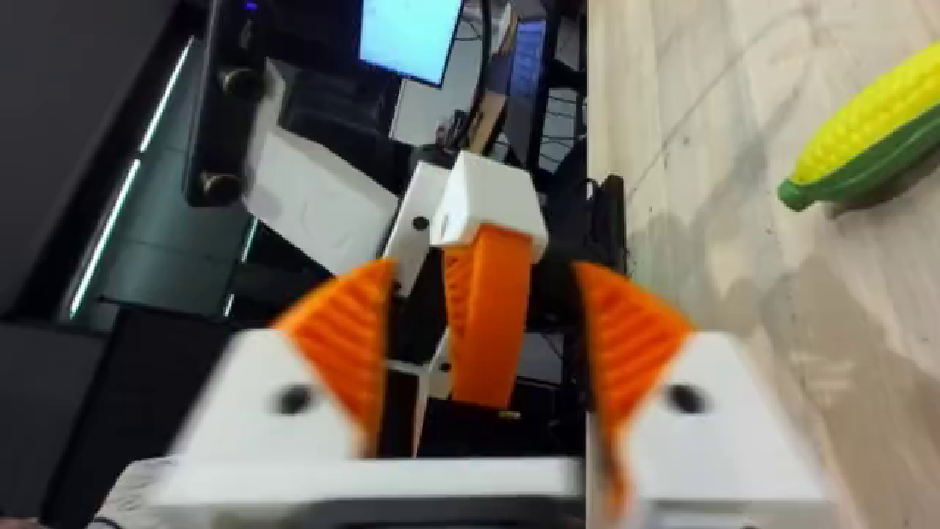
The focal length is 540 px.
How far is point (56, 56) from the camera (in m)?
2.227
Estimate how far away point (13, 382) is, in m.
1.785
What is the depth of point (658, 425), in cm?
13.0
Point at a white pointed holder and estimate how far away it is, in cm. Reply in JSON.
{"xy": [485, 207], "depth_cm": 16.0}
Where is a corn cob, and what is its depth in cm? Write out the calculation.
Location: (867, 134)
Edges: (846, 103), (901, 176)
Span in the image = √((901 − 846)² + (176 − 103)²) = 91 px
True span ≈ 3.6 cm
Depth = focal length × true span / span in the image = 540 × 3.6 / 91 = 21.4 cm
